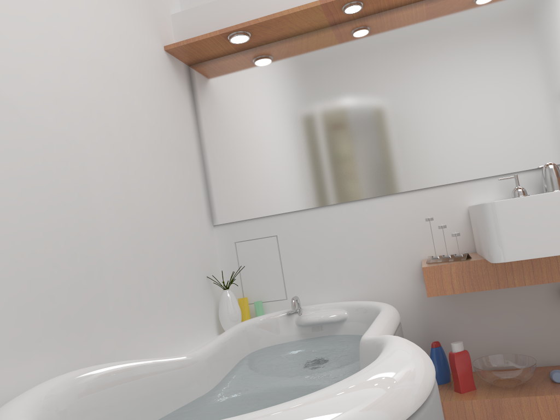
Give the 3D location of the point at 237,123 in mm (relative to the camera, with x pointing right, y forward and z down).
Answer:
(-225, 2573, -460)

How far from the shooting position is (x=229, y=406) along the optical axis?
1480 millimetres

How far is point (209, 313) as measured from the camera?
2385 millimetres

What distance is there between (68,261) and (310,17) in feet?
5.10

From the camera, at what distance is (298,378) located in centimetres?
168

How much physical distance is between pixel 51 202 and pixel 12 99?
0.32 m

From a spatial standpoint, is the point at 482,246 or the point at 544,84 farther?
the point at 544,84

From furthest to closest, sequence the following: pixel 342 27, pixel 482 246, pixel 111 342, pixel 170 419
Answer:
pixel 342 27
pixel 482 246
pixel 111 342
pixel 170 419

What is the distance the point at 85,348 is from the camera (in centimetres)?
152

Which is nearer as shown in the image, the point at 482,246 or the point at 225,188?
the point at 482,246

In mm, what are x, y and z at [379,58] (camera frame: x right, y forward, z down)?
(485, 2370, -739)

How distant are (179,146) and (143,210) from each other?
0.52 m

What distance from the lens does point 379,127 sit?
93.1 inches

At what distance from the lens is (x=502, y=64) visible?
2.21m

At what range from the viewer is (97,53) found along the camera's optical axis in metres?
1.85

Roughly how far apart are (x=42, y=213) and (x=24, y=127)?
26 centimetres

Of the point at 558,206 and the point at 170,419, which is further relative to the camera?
the point at 558,206

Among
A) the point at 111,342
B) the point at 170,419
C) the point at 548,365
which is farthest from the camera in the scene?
the point at 548,365

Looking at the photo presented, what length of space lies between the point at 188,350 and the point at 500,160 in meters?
1.64

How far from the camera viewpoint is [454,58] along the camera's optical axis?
2.27 m

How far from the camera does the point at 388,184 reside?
235cm

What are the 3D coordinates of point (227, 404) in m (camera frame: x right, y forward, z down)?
(-0.16, 1.50, 0.60)

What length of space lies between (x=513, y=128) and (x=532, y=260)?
67 cm
